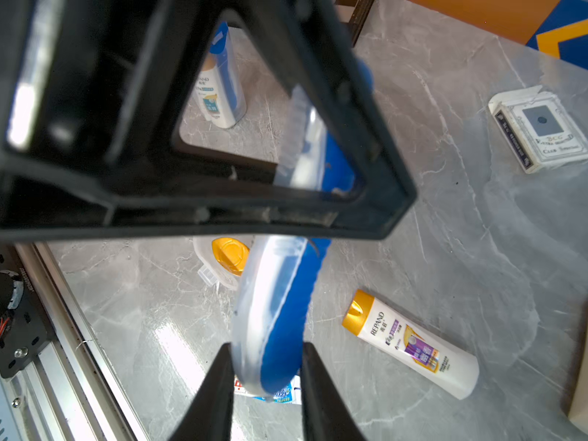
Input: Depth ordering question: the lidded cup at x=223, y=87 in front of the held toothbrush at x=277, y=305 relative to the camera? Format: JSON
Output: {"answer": false}
